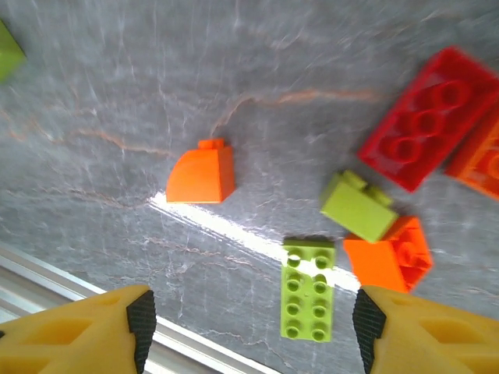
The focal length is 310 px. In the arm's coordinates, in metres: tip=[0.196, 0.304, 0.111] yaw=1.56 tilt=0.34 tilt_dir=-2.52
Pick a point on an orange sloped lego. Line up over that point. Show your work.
Orange sloped lego: pixel (201, 177)
Going straight down, the gripper lands at: (286, 212)
Error right in the picture ≈ -0.042 m
Error up in the picture ≈ 0.026 m
Picture right, in the arm's axes = (cos(yaw), sin(yaw)) = (cos(1.56), sin(1.56)) = (0.011, 1.000)
Picture up, in the arm's axes = (-sin(yaw), cos(yaw)) = (-1.000, 0.011)
Move = error right × picture right + error up × picture up = -0.042 × (0.011, 1.000) + 0.026 × (-1.000, 0.011) = (-0.026, -0.042) m
New position = tip + move = (0.196, 0.304) + (-0.026, -0.042) = (0.170, 0.262) m
Distance to move = √((-0.026)² + (-0.042)²) = 0.049 m
Lined up to begin with (within 0.02 m)? 0.049 ≥ 0.02, so no
